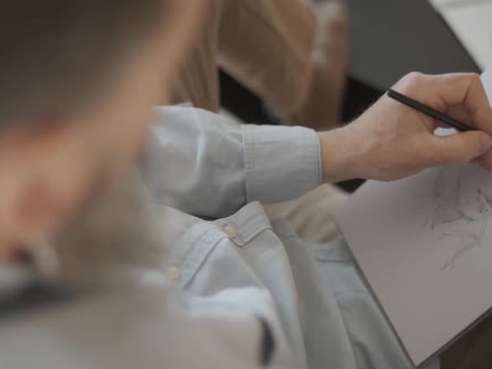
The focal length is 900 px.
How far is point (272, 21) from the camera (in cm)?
105.8
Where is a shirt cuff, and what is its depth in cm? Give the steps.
Pixel: (281, 162)
Edges: (246, 174), (320, 149)
Apparent span = √((320 - 246)² + (174 - 149)²) = 78 px
Real span ≈ 7.5 cm
Distance from the camera = focal length · real span / apparent span = 900 · 7.5 / 78 = 86.5 cm
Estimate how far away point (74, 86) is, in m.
0.505
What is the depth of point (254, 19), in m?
1.029
